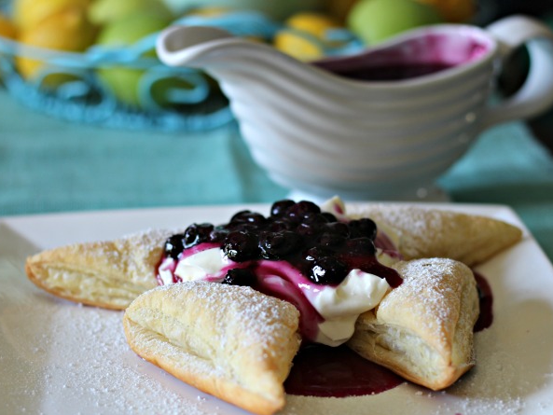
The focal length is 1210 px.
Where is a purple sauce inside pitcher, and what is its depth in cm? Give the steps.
Location: (410, 57)
Opposite edges: (313, 64), (490, 44)
Apparent size = √((490 − 313)² + (64 − 44)²) = 178 px
Real size ≈ 9.0 cm
Distance = focal length × real size / apparent size = 1210 × 9.0 / 178 = 61.2 cm
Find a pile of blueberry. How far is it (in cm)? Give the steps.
Location: (290, 242)
Opposite edges: (171, 237), (398, 276)
Apparent size = √((398 − 171)² + (276 − 237)²) = 230 px
Real size ≈ 9.1 cm
Distance = focal length × real size / apparent size = 1210 × 9.1 / 230 = 47.9 cm
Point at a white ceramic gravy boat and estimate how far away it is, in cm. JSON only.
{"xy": [378, 108], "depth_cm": 57.0}
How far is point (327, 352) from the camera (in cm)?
46.9
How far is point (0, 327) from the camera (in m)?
0.484
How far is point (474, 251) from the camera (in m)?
0.529
